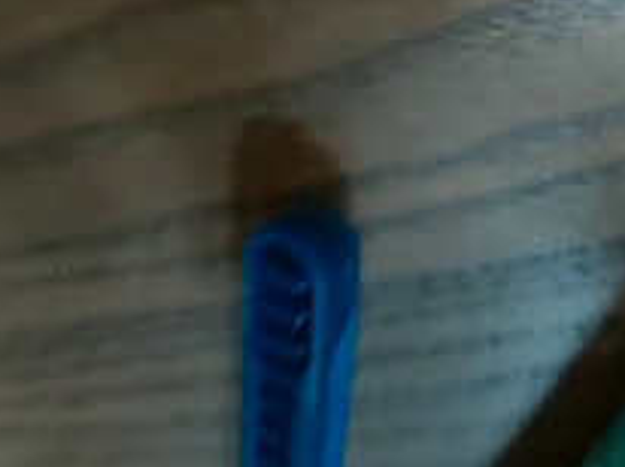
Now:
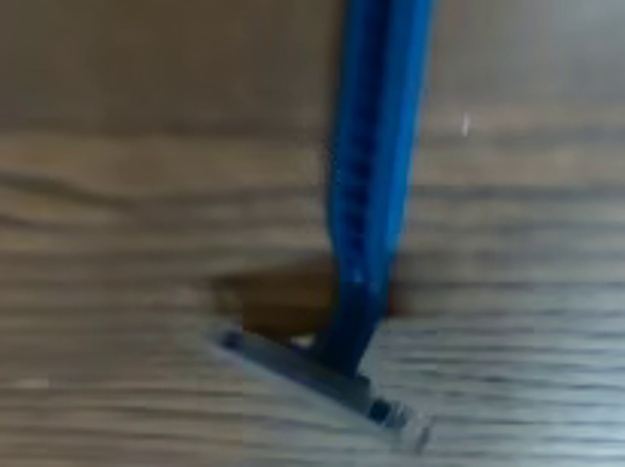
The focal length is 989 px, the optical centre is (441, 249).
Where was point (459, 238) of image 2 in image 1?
out of view
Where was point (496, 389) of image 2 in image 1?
out of view
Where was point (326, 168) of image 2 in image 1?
out of view
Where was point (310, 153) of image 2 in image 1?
out of view
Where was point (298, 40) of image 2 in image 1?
out of view
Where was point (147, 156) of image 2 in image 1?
out of view
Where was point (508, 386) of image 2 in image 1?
out of view
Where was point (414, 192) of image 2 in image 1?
out of view
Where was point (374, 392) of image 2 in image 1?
out of view
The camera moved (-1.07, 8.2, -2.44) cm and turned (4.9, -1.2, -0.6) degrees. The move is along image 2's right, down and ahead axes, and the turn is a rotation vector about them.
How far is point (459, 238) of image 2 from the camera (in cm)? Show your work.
Same point in image 1: out of view, so can't triangulate
Estimated depth: about 17.1 cm
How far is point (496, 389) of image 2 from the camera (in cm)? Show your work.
Same point in image 1: out of view, so can't triangulate
Estimated depth: about 18.3 cm
